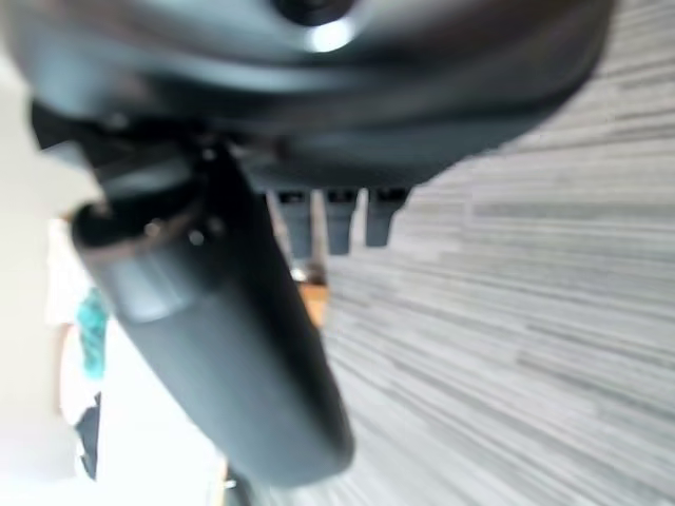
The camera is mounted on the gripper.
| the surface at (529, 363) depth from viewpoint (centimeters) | 62.8 |
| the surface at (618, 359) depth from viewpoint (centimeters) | 51.4 |
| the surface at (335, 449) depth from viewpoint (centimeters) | 7.7 |
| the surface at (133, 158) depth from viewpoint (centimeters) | 5.0 |
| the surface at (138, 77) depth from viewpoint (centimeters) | 4.5 |
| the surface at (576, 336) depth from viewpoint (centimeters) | 56.5 |
